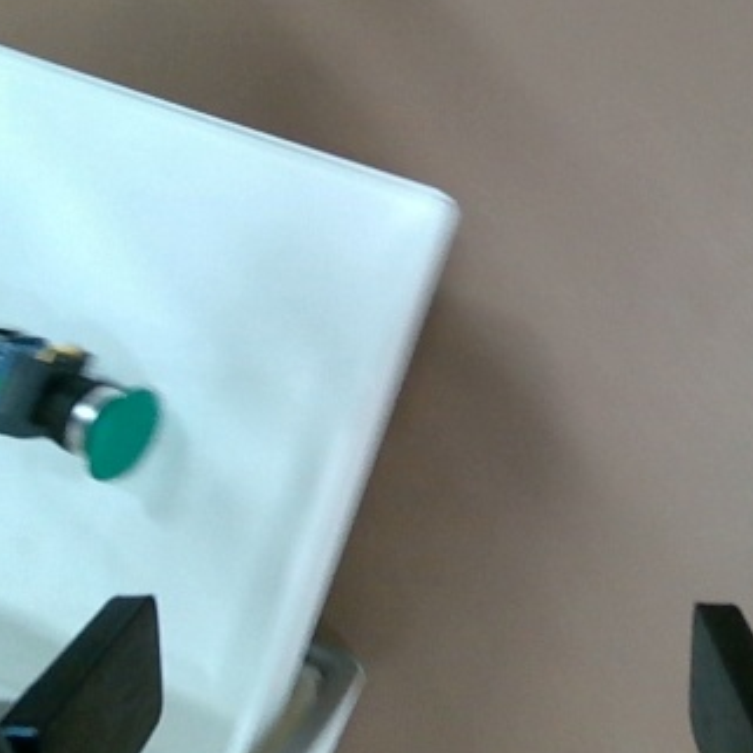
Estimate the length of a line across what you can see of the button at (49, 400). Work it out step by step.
Physical size ≈ 3.8 cm
Edges: (34, 437), (72, 346)
Size in the image = √((72 − 34)² + (437 − 346)²) = 99 px
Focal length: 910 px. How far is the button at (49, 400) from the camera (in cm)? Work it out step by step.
Distance = focal length × physical size / size in the image = 910 × 3.8 / 99 = 34.9 cm
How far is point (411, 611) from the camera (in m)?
0.44
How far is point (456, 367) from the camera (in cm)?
43.7
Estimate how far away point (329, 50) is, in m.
0.45
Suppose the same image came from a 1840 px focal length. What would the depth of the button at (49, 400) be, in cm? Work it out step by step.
Distance = focal length × physical size / size in the image = 1840 × 3.8 / 99 = 70.6 cm
